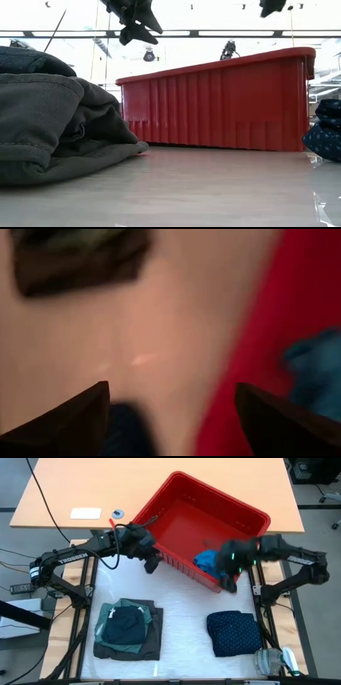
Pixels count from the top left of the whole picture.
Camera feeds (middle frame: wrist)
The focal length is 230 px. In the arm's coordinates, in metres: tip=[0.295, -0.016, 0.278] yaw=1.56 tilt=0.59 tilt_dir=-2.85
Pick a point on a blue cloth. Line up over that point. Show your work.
Blue cloth: at (325, 372)
Where the gripper would land: (189, 396)
Offset right in the picture ≈ 0.168 m
Offset up in the picture ≈ 0.027 m
Picture right, in the arm's axes = (cos(yaw), sin(yaw)) = (cos(1.56), sin(1.56)) = (0.011, 1.000)
Picture up, in the arm's axes = (-sin(yaw), cos(yaw)) = (-1.000, 0.011)
Move = offset right × picture right + offset up × picture up = 0.168 × (0.011, 1.000) + 0.027 × (-1.000, 0.011) = (-0.025, 0.168) m
Goal = tip + move = (0.295, -0.016) + (-0.025, 0.168) = (0.270, 0.152) m
Length of the move = √((-0.025)² + 0.168²) = 0.170 m
Lined up before moving (within 0.02 m)? 0.170 ≥ 0.02, so no
